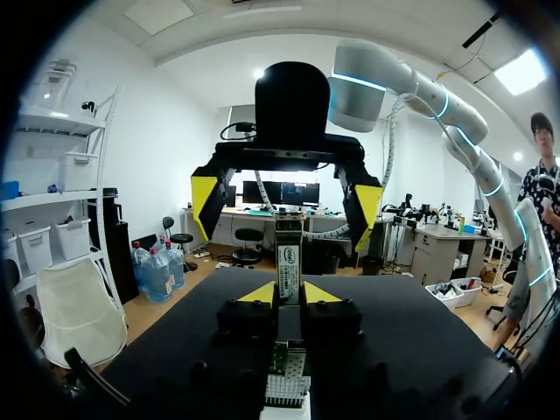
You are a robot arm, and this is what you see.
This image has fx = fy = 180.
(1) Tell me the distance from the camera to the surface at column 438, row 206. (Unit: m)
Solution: 2.5 m.
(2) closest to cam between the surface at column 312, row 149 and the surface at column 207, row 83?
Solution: The surface at column 312, row 149.
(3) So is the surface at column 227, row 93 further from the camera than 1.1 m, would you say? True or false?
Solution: True.
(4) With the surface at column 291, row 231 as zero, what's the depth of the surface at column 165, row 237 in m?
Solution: 2.0 m.
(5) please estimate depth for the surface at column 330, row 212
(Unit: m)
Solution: 2.7 m.
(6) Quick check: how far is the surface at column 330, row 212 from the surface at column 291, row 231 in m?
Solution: 2.7 m.
